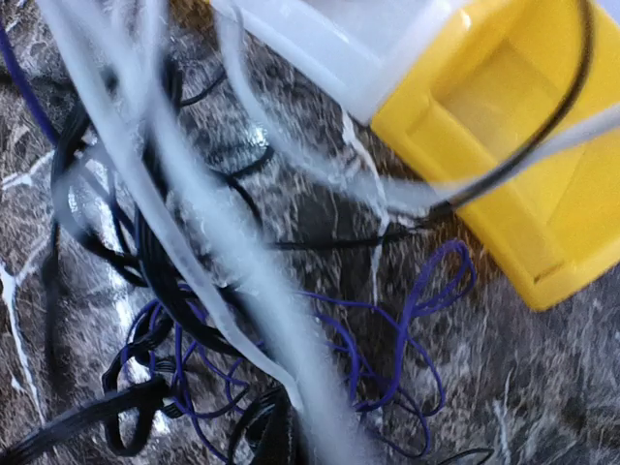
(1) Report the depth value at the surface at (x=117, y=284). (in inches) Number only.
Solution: 5.8
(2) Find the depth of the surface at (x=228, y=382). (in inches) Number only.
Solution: 5.5
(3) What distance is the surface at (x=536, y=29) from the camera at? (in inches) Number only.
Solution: 6.4
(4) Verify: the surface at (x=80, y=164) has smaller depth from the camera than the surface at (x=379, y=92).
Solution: No.
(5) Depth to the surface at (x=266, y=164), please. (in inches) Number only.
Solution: 6.4
